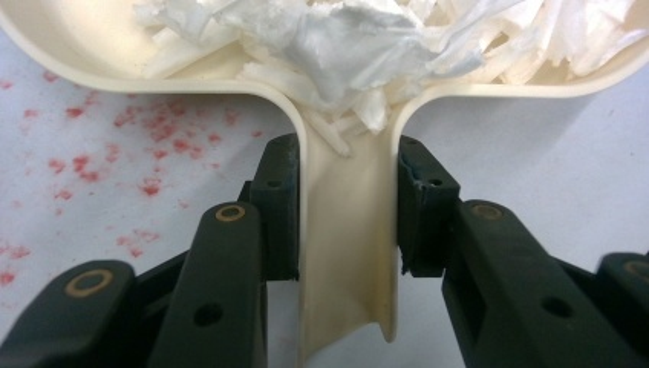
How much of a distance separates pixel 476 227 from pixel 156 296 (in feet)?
0.20

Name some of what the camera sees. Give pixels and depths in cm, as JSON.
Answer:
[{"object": "shreds", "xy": [360, 39], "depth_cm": 7.6}]

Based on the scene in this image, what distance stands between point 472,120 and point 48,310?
0.385ft

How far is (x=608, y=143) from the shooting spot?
11.9 cm

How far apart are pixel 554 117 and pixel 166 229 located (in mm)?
137

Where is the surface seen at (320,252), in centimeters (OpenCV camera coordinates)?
(-0.1, 2.0, 9.9)

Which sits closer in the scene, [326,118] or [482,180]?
[326,118]

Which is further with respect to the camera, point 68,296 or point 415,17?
point 415,17

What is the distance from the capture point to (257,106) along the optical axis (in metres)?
0.10

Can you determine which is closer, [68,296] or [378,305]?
[68,296]

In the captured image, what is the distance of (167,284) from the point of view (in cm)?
6.4

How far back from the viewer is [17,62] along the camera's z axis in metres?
0.10

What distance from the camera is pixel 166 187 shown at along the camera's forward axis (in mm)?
104

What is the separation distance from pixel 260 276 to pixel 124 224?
69 mm

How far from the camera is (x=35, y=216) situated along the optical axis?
0.334 feet

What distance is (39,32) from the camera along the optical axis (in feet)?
0.26

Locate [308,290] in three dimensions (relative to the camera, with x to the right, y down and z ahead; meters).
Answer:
(-0.005, 0.031, 0.096)

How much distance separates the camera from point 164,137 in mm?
102
